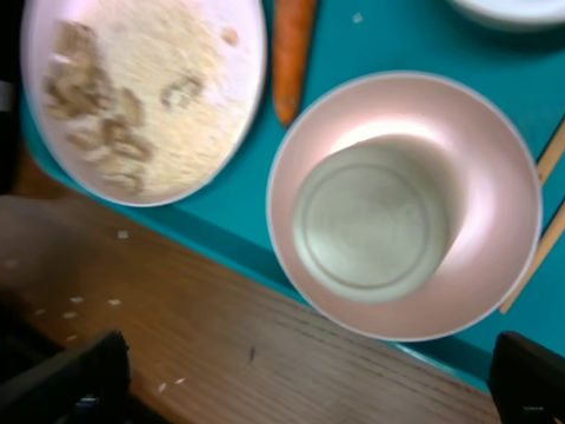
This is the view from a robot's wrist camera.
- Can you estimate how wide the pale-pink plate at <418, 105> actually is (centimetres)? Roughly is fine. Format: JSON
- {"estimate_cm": 12}
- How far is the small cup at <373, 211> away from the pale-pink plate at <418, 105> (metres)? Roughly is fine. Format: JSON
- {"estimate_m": 0.07}
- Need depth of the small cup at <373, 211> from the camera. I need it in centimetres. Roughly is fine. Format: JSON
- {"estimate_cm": 13}
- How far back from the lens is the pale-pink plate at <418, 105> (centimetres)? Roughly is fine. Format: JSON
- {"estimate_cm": 17}
